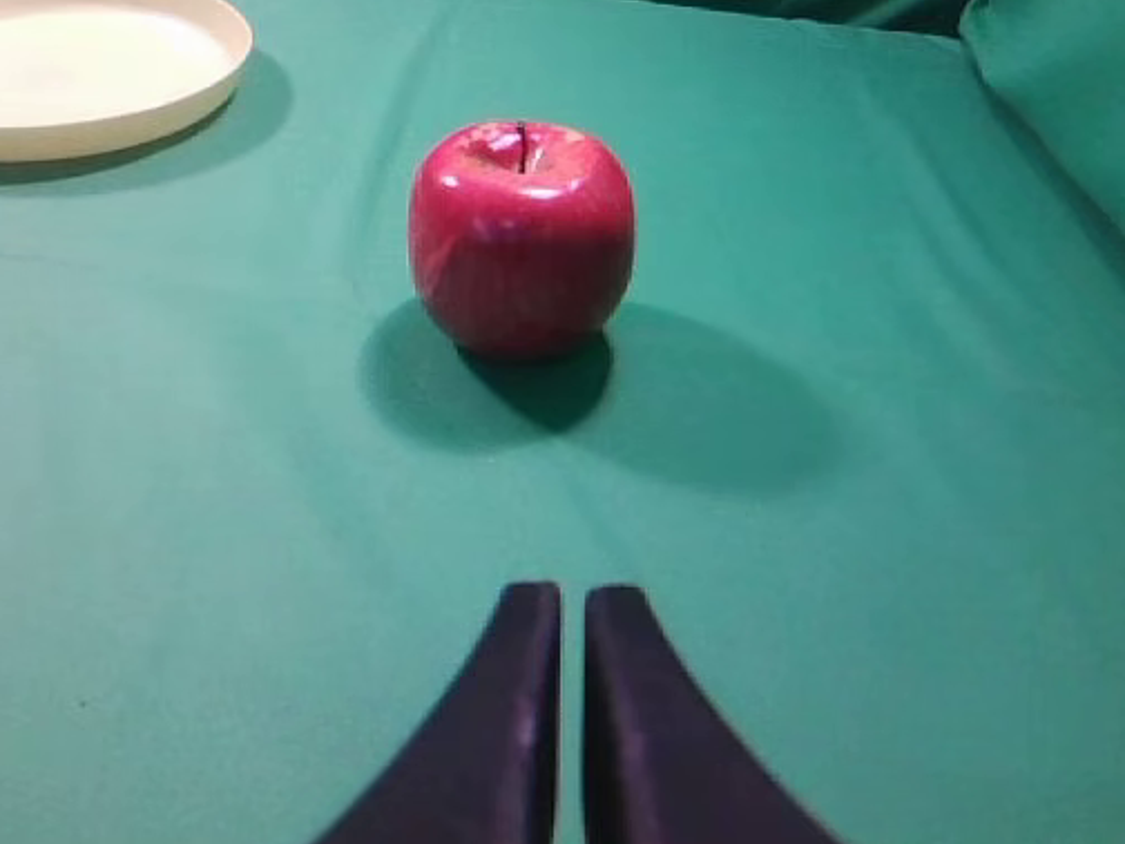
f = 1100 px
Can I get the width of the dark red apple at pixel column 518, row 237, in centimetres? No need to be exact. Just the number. 7
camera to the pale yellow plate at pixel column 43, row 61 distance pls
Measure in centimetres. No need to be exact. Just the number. 51
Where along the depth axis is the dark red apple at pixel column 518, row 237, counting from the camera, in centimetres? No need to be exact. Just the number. 33
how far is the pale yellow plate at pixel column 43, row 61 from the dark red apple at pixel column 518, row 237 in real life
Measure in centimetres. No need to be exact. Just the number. 31
